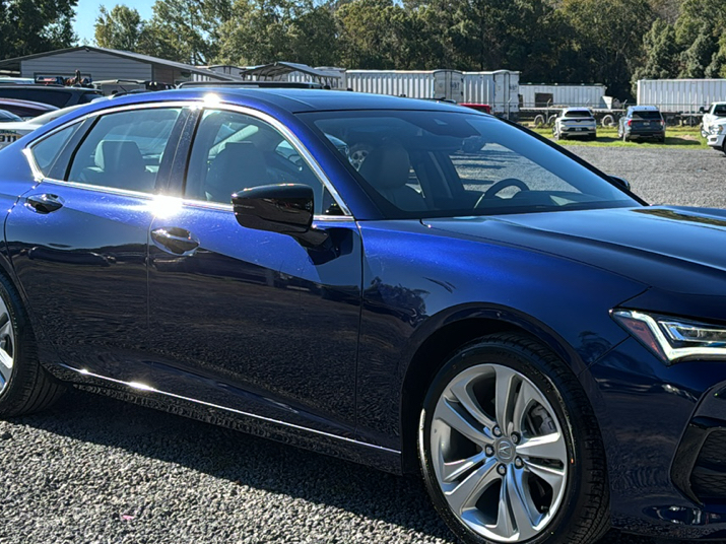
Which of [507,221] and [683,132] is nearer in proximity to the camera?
[507,221]

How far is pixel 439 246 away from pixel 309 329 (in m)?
0.56

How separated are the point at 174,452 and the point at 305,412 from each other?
105cm

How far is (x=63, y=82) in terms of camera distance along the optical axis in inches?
1497

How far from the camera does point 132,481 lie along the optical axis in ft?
14.4

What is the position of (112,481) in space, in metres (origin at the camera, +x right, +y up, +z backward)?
(-0.94, -0.80, -4.41)

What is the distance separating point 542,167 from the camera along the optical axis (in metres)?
4.58

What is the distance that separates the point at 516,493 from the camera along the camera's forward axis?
11.1ft

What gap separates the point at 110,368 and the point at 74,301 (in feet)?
1.07

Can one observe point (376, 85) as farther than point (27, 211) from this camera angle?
Yes

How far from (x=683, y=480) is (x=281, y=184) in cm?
175

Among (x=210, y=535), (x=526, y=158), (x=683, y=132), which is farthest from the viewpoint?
(x=683, y=132)

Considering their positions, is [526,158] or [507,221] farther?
[526,158]

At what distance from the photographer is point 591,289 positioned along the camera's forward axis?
320 centimetres

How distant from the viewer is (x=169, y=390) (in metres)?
4.42

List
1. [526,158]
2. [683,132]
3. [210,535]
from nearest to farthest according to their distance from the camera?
[210,535], [526,158], [683,132]

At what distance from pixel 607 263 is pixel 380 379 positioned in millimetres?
850

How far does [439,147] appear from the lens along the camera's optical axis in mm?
4393

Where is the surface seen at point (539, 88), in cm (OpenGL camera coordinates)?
(1139, 1182, -7153)

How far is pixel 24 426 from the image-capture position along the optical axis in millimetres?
5176

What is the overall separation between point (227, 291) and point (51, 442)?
1.34m

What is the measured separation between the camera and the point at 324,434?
3892 millimetres

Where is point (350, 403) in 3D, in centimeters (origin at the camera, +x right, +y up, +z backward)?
(-4, -44, -377)
